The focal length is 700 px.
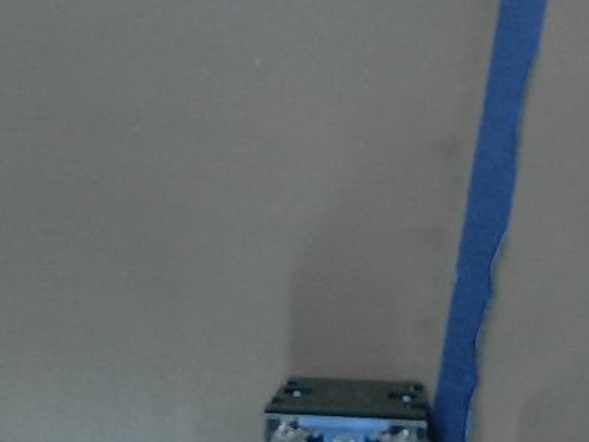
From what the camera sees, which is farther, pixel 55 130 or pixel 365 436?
pixel 55 130

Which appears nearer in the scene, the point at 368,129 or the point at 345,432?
the point at 345,432

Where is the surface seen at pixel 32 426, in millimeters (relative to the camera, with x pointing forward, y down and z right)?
(176, 52, -66)

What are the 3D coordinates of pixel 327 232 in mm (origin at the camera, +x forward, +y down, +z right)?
(162, 3, 8)

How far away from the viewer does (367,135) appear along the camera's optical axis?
159mm

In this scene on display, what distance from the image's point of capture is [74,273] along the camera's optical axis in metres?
0.172

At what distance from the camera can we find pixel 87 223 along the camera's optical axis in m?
0.170

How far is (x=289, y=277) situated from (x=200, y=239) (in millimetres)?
23

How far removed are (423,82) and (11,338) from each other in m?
0.117

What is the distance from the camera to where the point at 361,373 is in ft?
0.535

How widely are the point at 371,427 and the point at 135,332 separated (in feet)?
0.215

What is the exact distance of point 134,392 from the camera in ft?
0.562

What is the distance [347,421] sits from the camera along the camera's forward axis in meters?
0.135

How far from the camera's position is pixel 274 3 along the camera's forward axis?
161 millimetres

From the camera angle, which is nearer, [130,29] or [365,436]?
[365,436]

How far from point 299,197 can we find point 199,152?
1.01 inches

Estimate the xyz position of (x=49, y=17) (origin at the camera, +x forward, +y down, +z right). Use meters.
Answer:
(0.168, -0.047, -0.057)

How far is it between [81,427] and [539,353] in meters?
0.112

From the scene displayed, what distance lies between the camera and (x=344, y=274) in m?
0.162

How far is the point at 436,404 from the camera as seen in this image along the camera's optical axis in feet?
0.529
